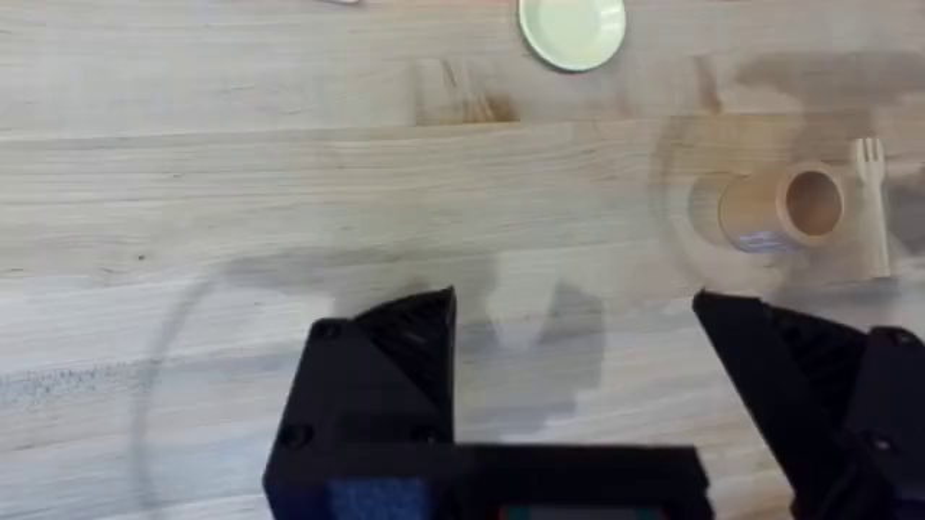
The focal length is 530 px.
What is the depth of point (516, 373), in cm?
36.7
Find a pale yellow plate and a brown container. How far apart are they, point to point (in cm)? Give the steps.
Pale yellow plate: at (573, 29), depth ≈ 38.0 cm
Brown container: at (782, 204), depth ≈ 34.4 cm
Gap in the image plane ≈ 18.4 cm
Depth gap = 38.0 - 34.4 = 3.6 cm
Total distance = sqrt(gap in the image plane^2 + depth gap^2) = sqrt(18.4^2 + 3.6^2) = 18.7 cm
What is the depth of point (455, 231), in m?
0.362
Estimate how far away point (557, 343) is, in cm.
37.3
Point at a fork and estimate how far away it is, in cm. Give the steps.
Position in the image: (869, 146)
Edge pixels: (866, 139), (886, 276)
Span in pixels = sqrt((886 - 866)^2 + (276 - 139)^2) = 138 px
True span ≈ 11.3 cm
Distance = focal length * true span / span in pixels = 530 * 11.3 / 138 = 43.4 cm
